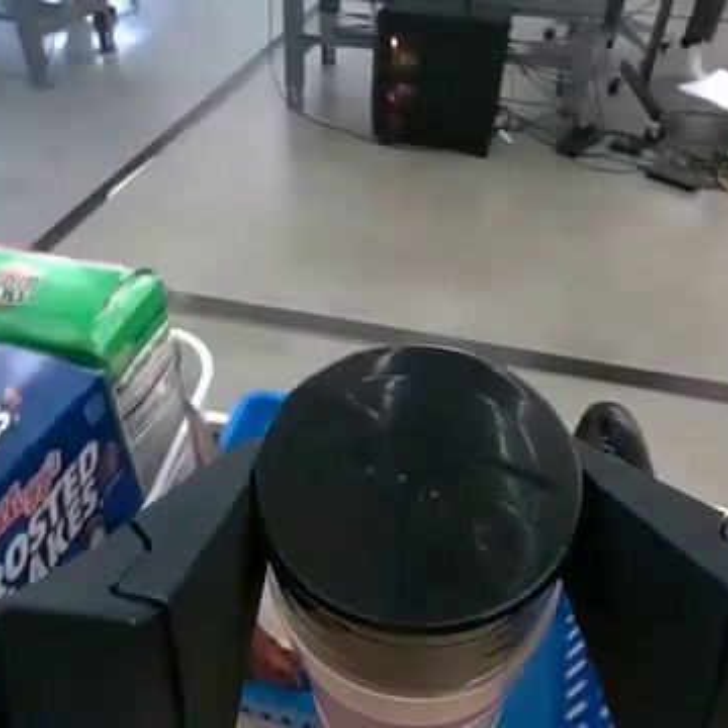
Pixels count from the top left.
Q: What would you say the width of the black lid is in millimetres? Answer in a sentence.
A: The breadth of the black lid is about 42 mm.
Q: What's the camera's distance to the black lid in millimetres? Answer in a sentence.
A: The photo places the black lid at a depth of 86 mm.
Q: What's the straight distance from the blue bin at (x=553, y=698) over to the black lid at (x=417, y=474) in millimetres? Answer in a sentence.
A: The distance of the blue bin at (x=553, y=698) from the black lid at (x=417, y=474) is about 180 mm.
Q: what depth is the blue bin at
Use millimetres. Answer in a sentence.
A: As far as I can tell, the blue bin is 223 mm from the camera.
